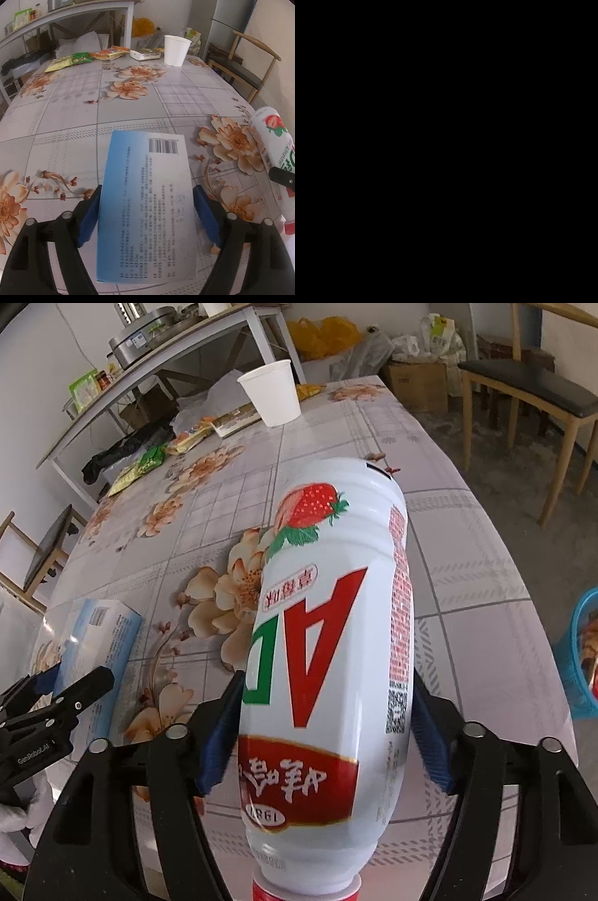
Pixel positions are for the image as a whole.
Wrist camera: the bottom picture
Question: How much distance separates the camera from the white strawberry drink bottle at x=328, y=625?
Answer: Approximately 8.4 centimetres

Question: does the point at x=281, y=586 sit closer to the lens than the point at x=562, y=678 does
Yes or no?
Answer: Yes

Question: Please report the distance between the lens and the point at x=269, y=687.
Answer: Approximately 8.4 centimetres

